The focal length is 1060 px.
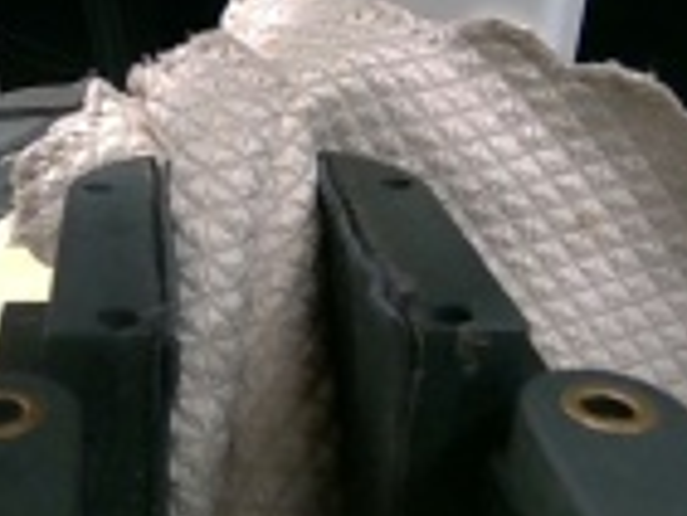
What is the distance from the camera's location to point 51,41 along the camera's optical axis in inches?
62.46

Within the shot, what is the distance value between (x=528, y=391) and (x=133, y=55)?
5.154 ft

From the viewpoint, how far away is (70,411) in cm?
6.8

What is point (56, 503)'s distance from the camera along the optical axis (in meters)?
0.060

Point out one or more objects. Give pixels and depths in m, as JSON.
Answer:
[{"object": "quilted whitish cloth", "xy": [591, 226], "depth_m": 0.118}]

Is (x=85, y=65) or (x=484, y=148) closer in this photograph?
(x=484, y=148)

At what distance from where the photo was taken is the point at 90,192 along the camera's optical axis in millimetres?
94

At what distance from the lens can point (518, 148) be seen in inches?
4.58

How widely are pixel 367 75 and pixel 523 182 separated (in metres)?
0.020

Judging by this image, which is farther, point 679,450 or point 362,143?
point 362,143

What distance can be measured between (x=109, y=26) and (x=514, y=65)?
151.2 centimetres

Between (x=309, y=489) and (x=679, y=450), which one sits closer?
(x=679, y=450)

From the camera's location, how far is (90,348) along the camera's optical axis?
74mm

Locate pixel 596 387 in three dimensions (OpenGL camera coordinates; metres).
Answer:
(0.017, -0.009, -0.077)

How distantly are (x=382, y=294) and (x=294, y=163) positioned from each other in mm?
23

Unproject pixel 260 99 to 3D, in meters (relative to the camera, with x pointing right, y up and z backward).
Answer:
(-0.009, 0.016, -0.109)

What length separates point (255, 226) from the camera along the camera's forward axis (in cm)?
9.6

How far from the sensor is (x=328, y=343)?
0.095 meters
